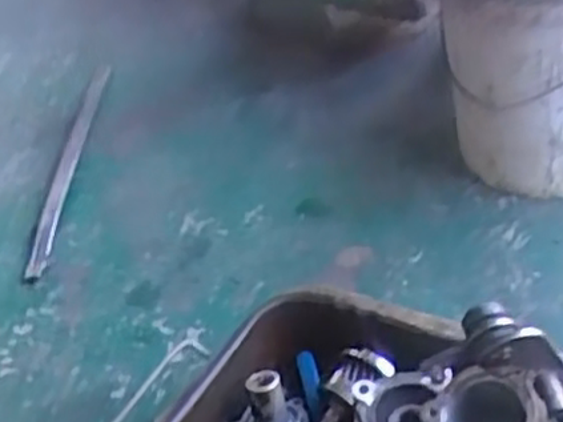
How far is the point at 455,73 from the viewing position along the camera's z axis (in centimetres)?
112.2

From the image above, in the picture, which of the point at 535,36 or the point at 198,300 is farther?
the point at 198,300

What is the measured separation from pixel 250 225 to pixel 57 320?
0.905 feet

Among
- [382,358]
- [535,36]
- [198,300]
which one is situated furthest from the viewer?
[198,300]

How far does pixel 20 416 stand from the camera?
3.349 feet

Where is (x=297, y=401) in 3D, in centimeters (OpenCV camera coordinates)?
(1.6, 19.6, 92.9)

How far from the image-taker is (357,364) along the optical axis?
0.88 metres

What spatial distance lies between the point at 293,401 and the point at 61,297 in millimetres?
384

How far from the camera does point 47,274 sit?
1.21 m

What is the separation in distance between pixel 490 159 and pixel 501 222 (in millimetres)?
96

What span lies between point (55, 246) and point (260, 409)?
479 mm

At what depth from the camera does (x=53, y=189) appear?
1.33 m

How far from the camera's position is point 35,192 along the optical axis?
1336mm

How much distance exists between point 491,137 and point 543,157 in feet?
0.24

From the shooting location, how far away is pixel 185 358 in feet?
3.31

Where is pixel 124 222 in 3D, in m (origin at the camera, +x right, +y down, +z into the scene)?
(-0.219, 0.017, 1.286)

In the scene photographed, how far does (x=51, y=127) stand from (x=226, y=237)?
1.224ft

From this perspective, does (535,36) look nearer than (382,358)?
No

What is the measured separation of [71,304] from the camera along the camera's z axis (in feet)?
3.77

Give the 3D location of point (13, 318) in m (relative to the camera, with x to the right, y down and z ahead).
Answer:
(-0.333, 0.135, 1.149)

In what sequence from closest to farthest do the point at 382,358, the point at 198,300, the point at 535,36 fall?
the point at 382,358 → the point at 535,36 → the point at 198,300

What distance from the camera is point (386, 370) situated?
2.904 feet
